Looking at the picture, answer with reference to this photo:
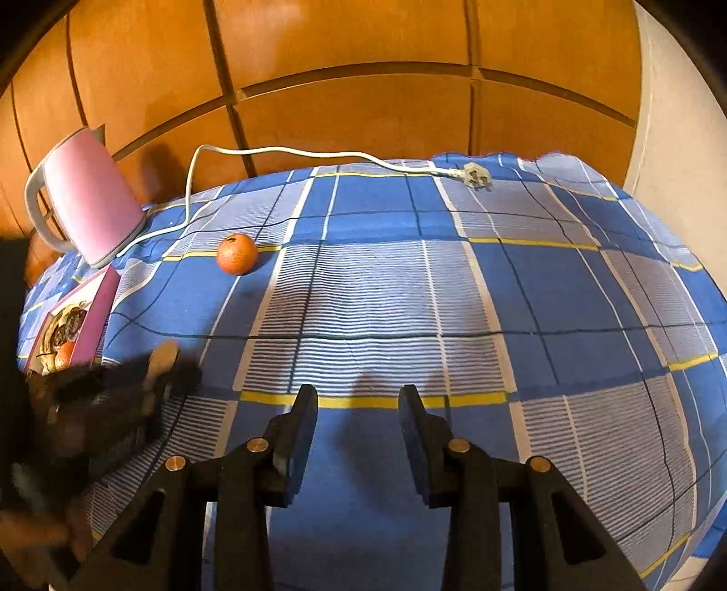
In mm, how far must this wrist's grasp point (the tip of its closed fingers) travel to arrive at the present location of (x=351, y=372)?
36

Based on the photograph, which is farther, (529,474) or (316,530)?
(316,530)

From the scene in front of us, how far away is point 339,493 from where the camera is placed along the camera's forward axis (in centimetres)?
11.7

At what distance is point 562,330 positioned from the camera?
0.532 ft

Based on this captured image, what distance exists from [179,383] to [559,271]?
305 millimetres

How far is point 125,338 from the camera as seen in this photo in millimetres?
181

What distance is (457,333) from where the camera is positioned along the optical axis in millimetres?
173

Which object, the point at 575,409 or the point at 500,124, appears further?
the point at 500,124

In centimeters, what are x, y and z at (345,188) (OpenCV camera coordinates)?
(-1.5, -15.9, 32.0)

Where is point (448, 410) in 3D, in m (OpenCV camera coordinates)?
(0.050, 0.051, 0.141)

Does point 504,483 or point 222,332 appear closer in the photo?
point 504,483

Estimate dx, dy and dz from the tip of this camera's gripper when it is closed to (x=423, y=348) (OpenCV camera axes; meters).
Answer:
(0.040, -0.018, 0.040)

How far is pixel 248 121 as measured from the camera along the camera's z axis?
1.130 feet

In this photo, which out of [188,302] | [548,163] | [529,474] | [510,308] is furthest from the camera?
[548,163]

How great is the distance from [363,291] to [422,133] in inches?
12.55

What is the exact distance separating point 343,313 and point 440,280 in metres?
0.08

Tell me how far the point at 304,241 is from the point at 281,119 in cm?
26.3

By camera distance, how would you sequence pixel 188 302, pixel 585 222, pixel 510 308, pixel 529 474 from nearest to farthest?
pixel 529 474 < pixel 510 308 < pixel 188 302 < pixel 585 222

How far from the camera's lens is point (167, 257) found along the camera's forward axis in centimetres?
27.5

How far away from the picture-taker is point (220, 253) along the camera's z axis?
0.721 feet

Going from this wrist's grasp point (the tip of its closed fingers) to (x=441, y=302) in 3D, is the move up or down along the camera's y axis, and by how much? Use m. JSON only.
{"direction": "up", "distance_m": 0.047}

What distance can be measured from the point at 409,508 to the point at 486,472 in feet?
0.22

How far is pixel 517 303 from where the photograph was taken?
182 millimetres

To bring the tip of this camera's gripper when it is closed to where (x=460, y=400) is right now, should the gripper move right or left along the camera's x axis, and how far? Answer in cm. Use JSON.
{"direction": "right", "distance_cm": 5.6}

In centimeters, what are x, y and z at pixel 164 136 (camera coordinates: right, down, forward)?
(-35.3, -33.1, 33.7)

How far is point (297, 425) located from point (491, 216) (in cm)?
27.6

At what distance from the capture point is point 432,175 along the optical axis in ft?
1.09
